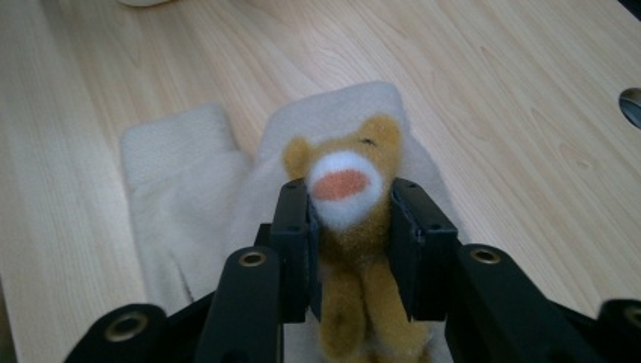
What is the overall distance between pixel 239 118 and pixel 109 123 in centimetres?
9.9

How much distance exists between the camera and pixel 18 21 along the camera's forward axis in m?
0.280

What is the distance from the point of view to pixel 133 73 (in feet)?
0.889

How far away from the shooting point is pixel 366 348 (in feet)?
0.283

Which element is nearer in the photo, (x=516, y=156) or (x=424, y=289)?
(x=424, y=289)

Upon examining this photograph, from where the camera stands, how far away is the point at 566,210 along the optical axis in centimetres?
25.8

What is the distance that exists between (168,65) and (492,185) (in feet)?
0.930

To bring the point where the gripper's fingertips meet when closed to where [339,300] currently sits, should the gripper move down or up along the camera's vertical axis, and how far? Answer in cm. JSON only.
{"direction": "down", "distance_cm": 2.3}

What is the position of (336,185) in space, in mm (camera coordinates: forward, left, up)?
(75, -4, -1)

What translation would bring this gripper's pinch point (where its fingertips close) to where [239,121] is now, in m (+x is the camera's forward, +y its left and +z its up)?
(0.150, 0.073, 0.054)

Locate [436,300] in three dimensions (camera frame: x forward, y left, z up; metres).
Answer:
(0.072, -0.025, -0.026)

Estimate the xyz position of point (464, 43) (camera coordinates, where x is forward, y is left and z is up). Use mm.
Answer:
(313, -139, 132)

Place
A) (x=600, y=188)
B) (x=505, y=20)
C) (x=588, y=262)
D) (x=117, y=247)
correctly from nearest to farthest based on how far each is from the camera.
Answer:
(x=117, y=247) < (x=588, y=262) < (x=600, y=188) < (x=505, y=20)

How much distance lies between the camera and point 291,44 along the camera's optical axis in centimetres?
29.5

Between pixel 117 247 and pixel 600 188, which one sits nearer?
pixel 117 247

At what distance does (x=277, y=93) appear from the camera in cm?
27.5

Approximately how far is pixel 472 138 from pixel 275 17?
0.208 m

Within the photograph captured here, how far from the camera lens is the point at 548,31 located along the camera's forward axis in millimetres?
330

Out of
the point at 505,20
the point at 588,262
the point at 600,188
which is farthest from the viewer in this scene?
the point at 505,20

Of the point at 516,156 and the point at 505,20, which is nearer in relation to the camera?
the point at 516,156

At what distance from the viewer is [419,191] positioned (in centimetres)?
8.4

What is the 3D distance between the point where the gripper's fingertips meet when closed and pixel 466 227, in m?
0.169

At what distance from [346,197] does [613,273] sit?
10.95 inches

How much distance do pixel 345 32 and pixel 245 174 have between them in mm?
175

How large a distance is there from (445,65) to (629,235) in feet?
0.657

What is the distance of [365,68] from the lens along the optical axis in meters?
0.292

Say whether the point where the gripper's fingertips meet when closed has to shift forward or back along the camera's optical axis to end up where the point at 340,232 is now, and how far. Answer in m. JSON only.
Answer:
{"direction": "back", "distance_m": 0.033}
